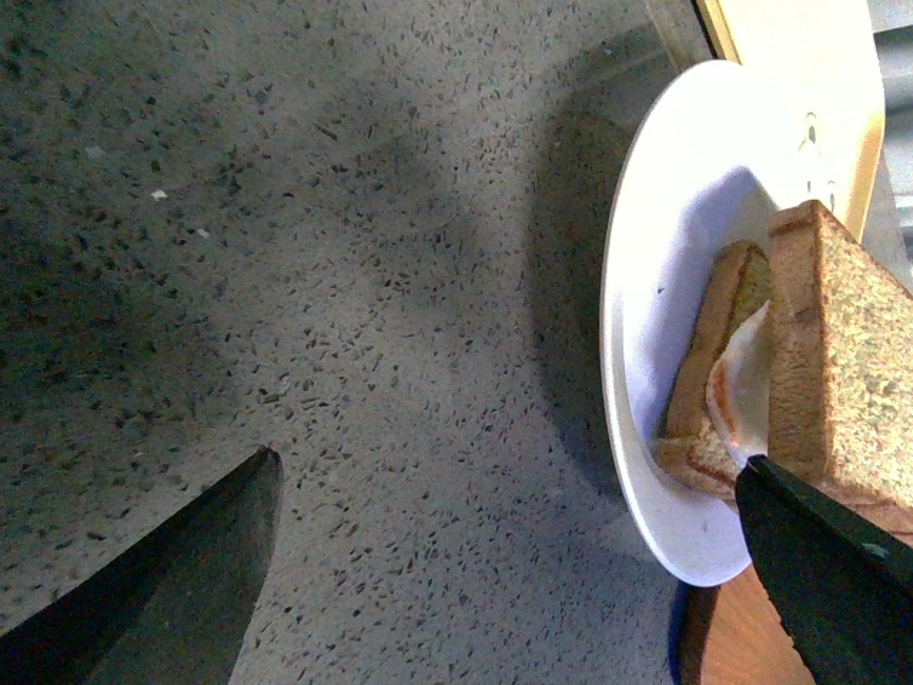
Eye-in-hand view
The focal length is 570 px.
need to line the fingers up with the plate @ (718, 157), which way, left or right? Right
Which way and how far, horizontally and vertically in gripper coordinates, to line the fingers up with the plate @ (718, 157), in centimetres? Right 9.9 centimetres; up 2.2 centimetres
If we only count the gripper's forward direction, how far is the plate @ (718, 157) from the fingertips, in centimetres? Around 16.2 centimetres
